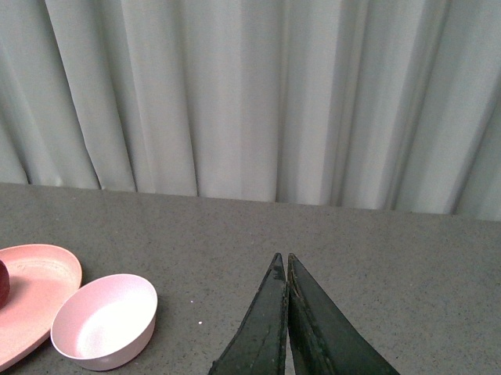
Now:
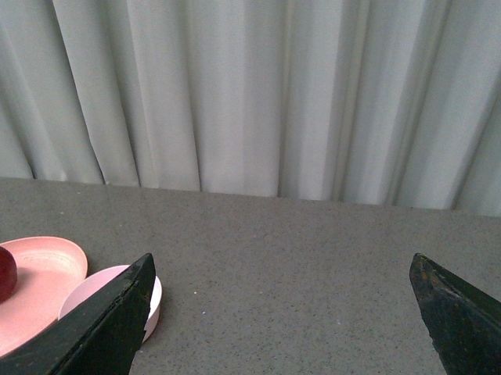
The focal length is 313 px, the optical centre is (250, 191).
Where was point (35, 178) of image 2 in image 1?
[30, 183]
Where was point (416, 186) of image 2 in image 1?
[416, 190]
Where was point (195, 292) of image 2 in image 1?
[192, 301]
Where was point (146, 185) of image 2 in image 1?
[143, 190]
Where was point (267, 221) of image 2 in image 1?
[265, 227]
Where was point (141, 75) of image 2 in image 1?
[136, 79]
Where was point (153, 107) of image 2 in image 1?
[148, 111]
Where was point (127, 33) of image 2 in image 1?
[123, 37]
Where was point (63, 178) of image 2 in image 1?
[58, 183]
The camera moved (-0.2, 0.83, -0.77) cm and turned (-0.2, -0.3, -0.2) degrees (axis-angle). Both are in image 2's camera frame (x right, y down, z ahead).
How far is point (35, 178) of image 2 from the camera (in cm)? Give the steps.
In image 1: (30, 183)
Lens distortion: small
With the camera's turn undone = (30, 183) rotated by (0.2, 0.3, 0.2) degrees = (32, 181)
Disparity in x = 32 - 35 = -3 px, too small to triangulate
Depth ≈ 76.1 cm
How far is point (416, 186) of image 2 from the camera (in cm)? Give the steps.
In image 1: (416, 190)
Lens distortion: small
With the camera's turn undone = (416, 190) rotated by (0.2, 0.3, 0.2) degrees = (418, 189)
Disparity in y = 189 - 186 = 3 px, too small to triangulate
Depth ≈ 66.8 cm
